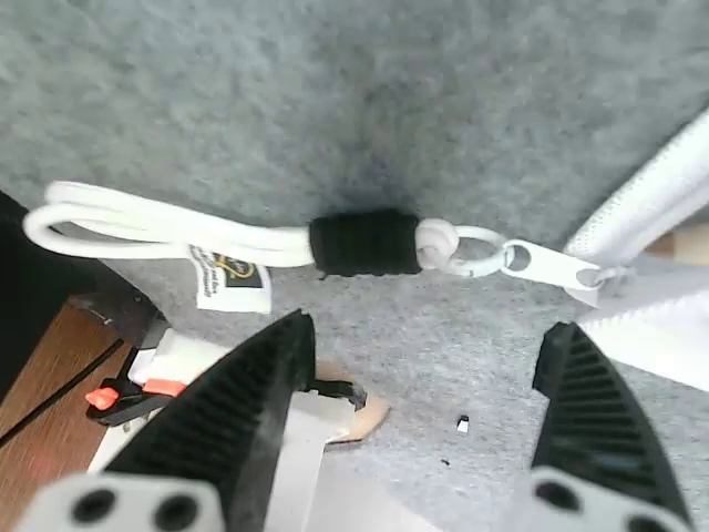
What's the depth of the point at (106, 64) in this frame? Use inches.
5 inches

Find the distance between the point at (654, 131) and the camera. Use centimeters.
11 centimeters

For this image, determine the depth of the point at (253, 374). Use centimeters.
11 centimeters

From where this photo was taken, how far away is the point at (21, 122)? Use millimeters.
147 millimeters

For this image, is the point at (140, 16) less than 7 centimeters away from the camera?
No

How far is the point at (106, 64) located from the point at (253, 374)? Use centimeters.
8 centimeters

